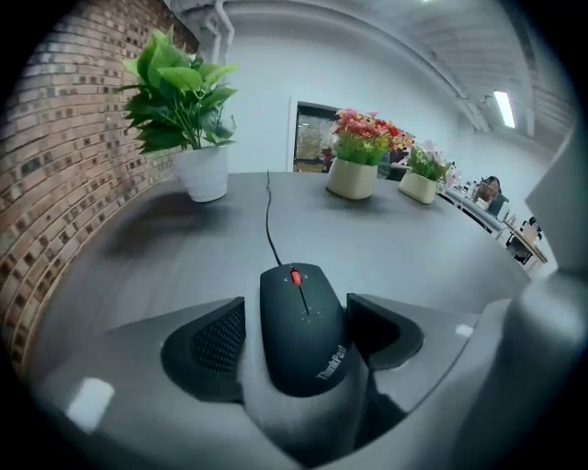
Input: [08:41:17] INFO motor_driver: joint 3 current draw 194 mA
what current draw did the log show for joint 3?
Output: the log showed a current draw of 194 mA for joint 3.
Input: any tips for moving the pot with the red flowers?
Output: grip the pot, not the flowers
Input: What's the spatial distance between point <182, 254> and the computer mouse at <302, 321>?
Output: 6.2 in
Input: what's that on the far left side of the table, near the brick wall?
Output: it's a leafy green plant in a white pot.
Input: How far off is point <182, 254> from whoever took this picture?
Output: 5.5 in
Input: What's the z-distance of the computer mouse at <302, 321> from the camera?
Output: 2.8 in
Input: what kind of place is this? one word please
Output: office
